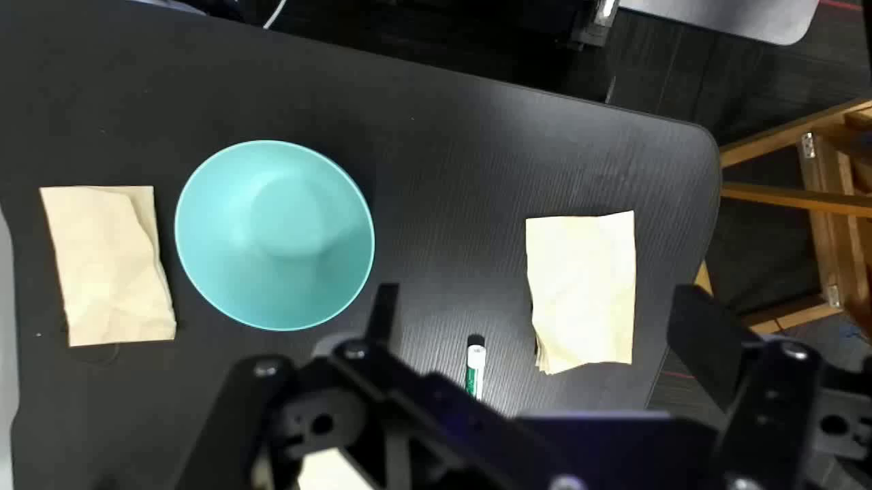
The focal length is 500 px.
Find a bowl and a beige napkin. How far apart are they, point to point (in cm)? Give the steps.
Bowl: pixel (274, 220), depth ≈ 48.9 cm
Beige napkin: pixel (101, 216), depth ≈ 48.8 cm
Gap in the image plane ≈ 16.8 cm
Depth gap = 48.9 − 48.8 = 0.1 cm
Distance = √(gap in the image plane² + depth gap²) = √(16.8² + 0.1²) = 16.8 cm
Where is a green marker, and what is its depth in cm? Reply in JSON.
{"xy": [477, 351], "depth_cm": 52.9}
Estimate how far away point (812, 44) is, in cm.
121.9
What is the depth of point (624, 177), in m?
0.485
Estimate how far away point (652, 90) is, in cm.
124.8
